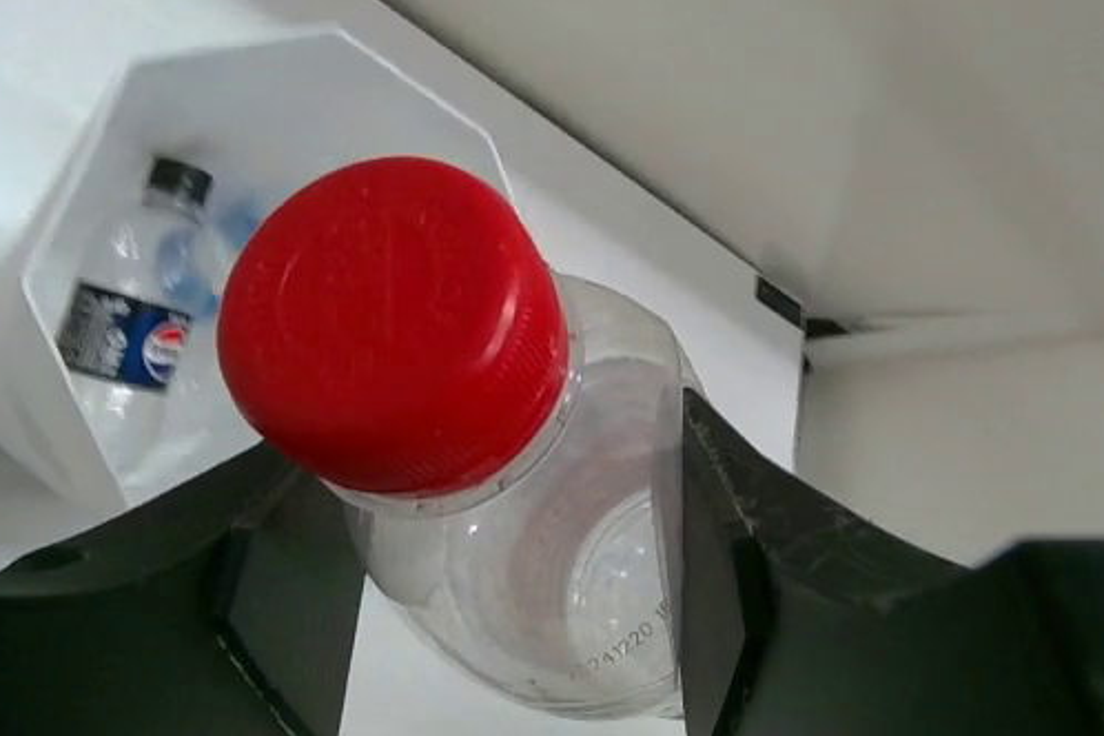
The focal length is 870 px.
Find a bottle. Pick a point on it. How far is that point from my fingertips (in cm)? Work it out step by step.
Where the fingertips would meet: at (519, 401), depth ≈ 14.9 cm
Bottle: at (120, 338), depth ≈ 41.9 cm
Ahead = object depth - fingertip depth = 41.9 - 14.9 = 27.0 cm
Right of the fingertips ≈ -20.3 cm
Down from the fingertips ≈ 0.0 cm
Total distance = √(ahead² + right² + down²) = √(27.0² + (-20.3)² + 0.0²) = 33.8 cm
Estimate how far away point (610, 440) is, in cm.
12.8
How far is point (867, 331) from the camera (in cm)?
110.6
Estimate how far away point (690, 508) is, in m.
0.102
